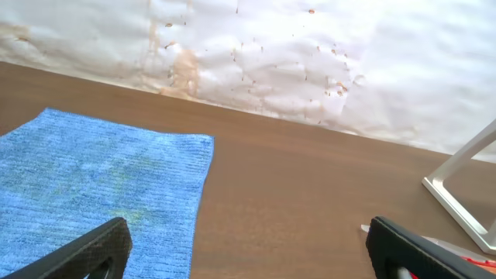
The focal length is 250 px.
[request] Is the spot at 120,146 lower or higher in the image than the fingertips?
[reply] higher
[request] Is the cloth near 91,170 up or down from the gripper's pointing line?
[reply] down
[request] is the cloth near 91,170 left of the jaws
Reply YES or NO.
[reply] YES
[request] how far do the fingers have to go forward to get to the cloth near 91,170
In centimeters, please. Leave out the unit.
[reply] 19.9
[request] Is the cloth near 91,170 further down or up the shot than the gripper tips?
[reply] up
